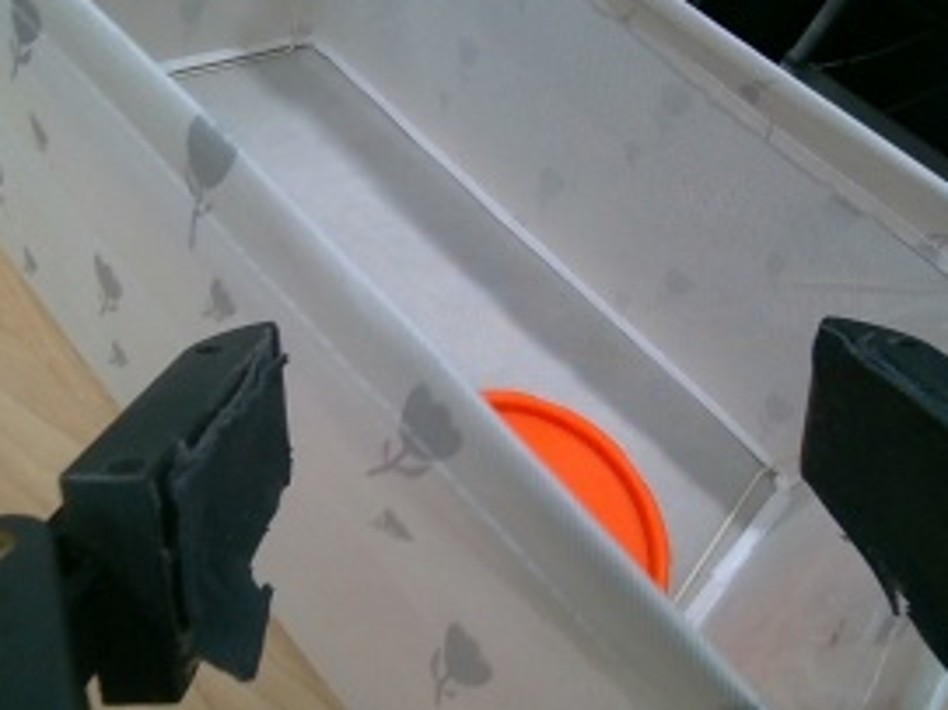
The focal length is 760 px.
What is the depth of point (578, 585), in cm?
16.5
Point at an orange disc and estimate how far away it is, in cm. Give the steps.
Location: (575, 449)
Edge pixels: (523, 393), (667, 546)
Span in pixels = √((667 - 523)² + (546 - 393)²) = 210 px
Physical span ≈ 10.5 cm
Depth = focal length × physical span / span in pixels = 760 × 10.5 / 210 = 38.0 cm
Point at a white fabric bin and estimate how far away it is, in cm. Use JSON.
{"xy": [344, 113], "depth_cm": 52.8}
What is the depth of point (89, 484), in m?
0.064
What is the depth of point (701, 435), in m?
0.450
